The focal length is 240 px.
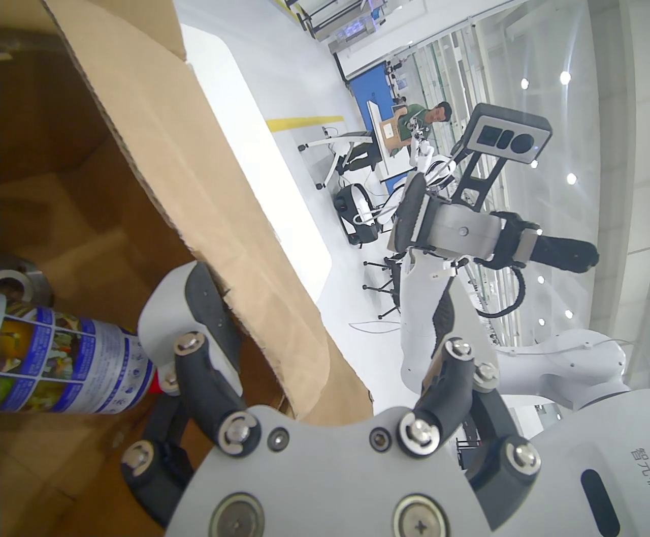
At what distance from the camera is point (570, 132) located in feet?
13.342

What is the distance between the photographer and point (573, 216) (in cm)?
458.6

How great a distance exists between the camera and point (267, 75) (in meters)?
2.136

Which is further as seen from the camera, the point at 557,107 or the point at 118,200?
the point at 557,107

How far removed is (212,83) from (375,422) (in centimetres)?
57.9

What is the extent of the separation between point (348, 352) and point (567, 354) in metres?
1.975

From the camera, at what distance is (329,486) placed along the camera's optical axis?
0.050 metres

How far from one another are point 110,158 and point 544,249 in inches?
14.05

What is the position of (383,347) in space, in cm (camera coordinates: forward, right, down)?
(310.5, 66.8, 101.1)

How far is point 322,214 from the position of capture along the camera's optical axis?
248.6cm

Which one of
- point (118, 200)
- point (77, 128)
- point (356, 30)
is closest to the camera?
point (77, 128)

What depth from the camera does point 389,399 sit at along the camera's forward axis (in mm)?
2789

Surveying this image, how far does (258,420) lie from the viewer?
0.206ft

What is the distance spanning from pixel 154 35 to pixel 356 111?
5.665 m

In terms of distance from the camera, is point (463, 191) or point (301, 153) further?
point (301, 153)

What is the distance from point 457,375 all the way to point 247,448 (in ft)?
0.206

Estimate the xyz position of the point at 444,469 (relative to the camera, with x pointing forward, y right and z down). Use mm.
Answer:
(52, 25, 45)

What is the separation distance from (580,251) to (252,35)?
9.623ft

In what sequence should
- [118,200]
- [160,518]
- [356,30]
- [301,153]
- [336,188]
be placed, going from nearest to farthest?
[160,518] < [118,200] < [301,153] < [336,188] < [356,30]

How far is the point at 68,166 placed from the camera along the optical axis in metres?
0.200

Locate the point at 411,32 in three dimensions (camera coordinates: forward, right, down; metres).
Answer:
(3.916, 1.361, -4.053)

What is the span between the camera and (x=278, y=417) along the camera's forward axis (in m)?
0.064

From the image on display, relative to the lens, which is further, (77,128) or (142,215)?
(142,215)
